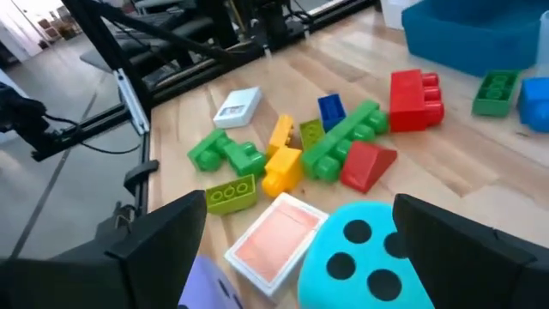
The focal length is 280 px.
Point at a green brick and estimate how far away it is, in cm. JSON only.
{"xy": [232, 196], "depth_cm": 32.5}
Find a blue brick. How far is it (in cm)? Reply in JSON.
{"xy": [332, 112], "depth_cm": 38.3}
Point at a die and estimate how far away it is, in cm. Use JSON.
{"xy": [357, 275], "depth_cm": 15.6}
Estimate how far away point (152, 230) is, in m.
0.07
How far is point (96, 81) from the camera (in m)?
3.92
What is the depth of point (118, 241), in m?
0.07
